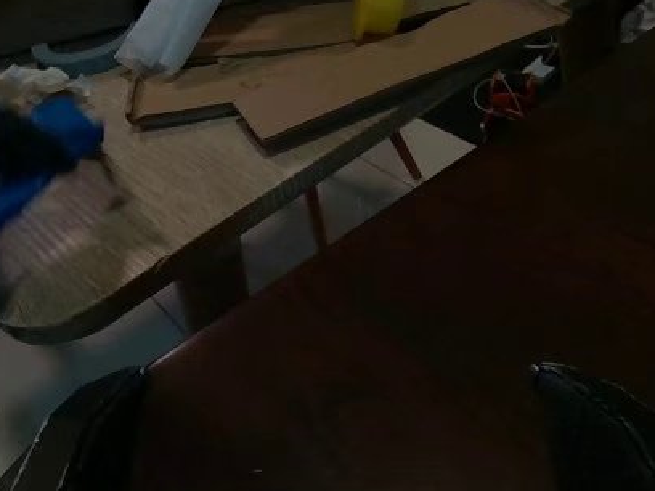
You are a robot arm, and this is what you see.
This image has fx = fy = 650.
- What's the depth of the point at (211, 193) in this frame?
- 0.244 m
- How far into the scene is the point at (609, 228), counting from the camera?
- 0.222 m
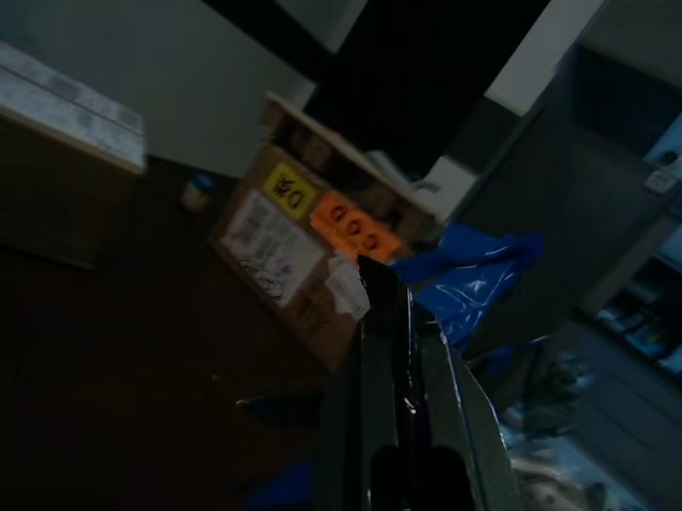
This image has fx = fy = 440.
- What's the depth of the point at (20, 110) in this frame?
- 0.339 m
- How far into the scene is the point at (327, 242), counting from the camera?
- 0.547 m
